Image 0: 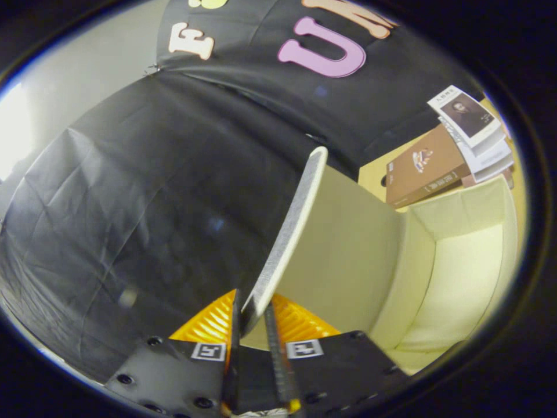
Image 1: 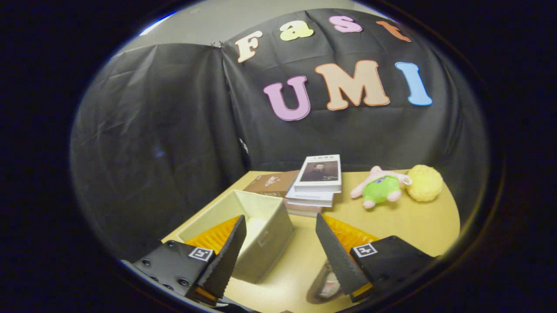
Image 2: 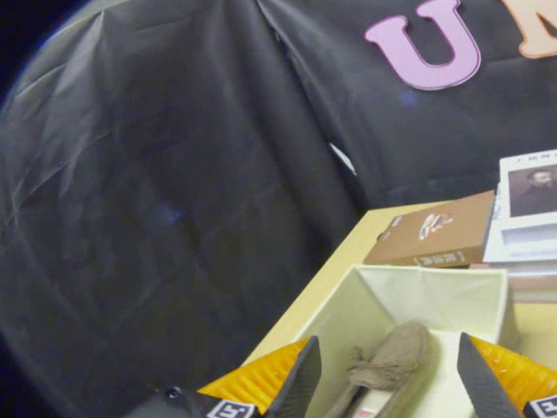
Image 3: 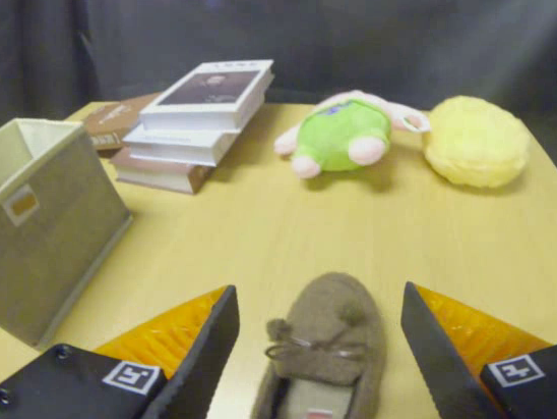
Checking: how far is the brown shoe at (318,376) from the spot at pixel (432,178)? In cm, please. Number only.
36.4

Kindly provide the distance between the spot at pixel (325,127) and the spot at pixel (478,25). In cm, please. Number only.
52.8

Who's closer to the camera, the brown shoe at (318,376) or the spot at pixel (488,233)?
brown shoe at (318,376)

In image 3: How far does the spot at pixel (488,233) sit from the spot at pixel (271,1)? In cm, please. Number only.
77.3

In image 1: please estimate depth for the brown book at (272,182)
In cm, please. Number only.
65.0

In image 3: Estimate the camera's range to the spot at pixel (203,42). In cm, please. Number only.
83.1

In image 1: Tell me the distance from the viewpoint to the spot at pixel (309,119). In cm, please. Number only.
82.8

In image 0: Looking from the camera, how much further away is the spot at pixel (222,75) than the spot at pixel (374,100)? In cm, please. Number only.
10.8

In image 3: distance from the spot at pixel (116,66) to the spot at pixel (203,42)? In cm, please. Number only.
36.9

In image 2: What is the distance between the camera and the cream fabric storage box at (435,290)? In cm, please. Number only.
24.5

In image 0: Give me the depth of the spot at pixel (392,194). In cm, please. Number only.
48.7

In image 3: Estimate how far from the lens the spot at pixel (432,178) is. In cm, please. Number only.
45.7

